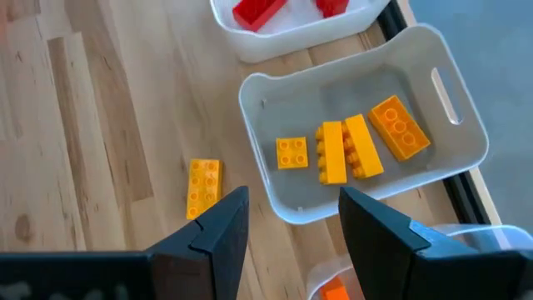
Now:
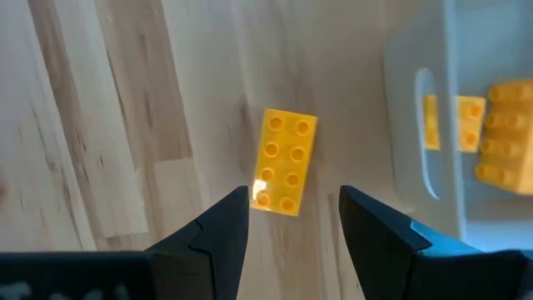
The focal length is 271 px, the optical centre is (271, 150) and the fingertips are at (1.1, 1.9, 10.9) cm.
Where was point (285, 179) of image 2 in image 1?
[204, 197]
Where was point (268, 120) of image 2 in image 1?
[192, 165]
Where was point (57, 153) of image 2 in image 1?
[69, 206]
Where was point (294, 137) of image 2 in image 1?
[207, 172]
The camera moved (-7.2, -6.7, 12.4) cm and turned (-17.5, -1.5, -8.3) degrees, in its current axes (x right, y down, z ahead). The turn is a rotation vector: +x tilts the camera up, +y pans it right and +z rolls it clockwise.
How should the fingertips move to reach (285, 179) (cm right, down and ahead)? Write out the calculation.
Same point in image 1: (204, 197)
Lens distortion: small
Corrected for the turn = (204, 197) rotated by (17.5, 1.5, 8.3) degrees = (212, 104)
Parallax in y = 104 − 179 = -75 px
Pixels from centre = 104 − 150 = -46 px
Depth = (focal length × move down − pixels from centre × move ahead) ÷ parallax = (271 × (-6.7) − (-46) × 12.4) ÷ (-75) = (-1815.7 − (-570.4)) ÷ (-75) = -1245.3 ÷ (-75) = 16.6 cm
Right of the camera = (x − centre x) × depth ÷ focal length = (285 − 271) × 16.6 ÷ 271 = 0.9 cm
Down from the camera = (y − centre y) × depth ÷ focal length = (179 − 150) × 16.6 ÷ 271 = 1.8 cm
From the fingertips = (right, down, depth) − fingertips = (0.9, 1.8, 16.6) − (1.1, 1.9, 10.9) = (-0.2, -0.1, 5.7) cm
If I closed now, would that point be between the fingertips? no
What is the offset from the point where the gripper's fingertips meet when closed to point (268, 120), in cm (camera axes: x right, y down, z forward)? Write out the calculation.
Same point in image 1: (192, 165)
Lens distortion: small
Corrected for the turn = (192, 165) rotated by (17.5, 1.5, 8.3) degrees = (202, 70)
Parallax in x = 202 − 268 = -66 px
Pixels from centre = 202 − 271 = -69 px
Depth = (focal length × move right − pixels from centre × move ahead) ÷ parallax = (271 × (-7.2) − (-69) × 12.4) ÷ (-66) = (-1951.2 − (-855.6)) ÷ (-66) = -1095.6 ÷ (-66) = 16.6 cm
Right of the camera = (x − centre x) × depth ÷ focal length = (268 − 271) × 16.6 ÷ 271 = -0.2 cm
Down from the camera = (y − centre y) × depth ÷ focal length = (120 − 150) × 16.6 ÷ 271 = -1.8 cm
From the fingertips = (right, down, depth) − fingertips = (-0.2, -1.8, 16.6) − (1.1, 1.9, 10.9) = (-1.3, -3.7, 5.7) cm
If I closed now, would that point be between the fingertips? no
